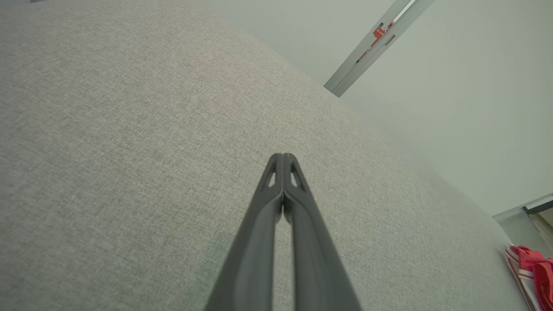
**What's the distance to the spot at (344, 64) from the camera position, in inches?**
26.7 in, roughly.

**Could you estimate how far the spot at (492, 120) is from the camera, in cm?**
67.4 cm from the camera.

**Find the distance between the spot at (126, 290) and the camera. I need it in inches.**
Looks like 4.4 in.

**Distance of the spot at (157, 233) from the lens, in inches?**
5.2 in.

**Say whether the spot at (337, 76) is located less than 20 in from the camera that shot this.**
no

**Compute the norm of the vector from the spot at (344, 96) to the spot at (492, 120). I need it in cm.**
Roughly 49.6 cm.

